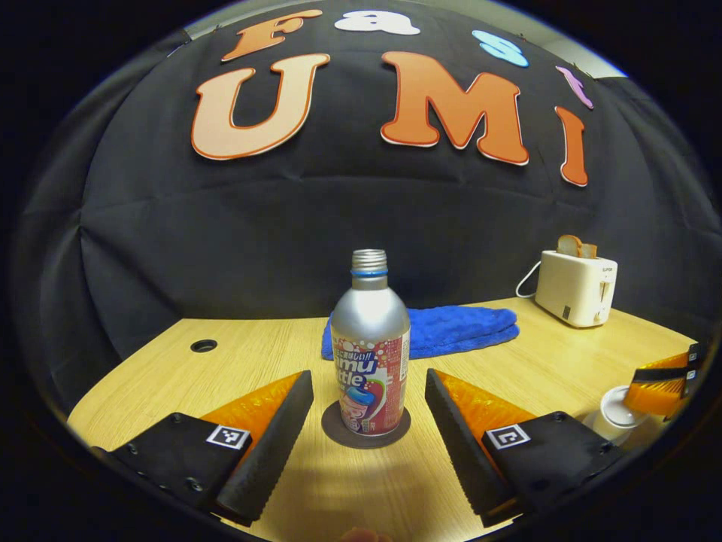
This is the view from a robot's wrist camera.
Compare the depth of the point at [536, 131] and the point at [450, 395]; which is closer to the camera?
The point at [450, 395].
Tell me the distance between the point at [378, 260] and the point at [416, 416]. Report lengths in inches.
7.8 inches.
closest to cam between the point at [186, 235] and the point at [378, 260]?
The point at [378, 260].
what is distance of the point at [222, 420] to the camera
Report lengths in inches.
3.1 inches.
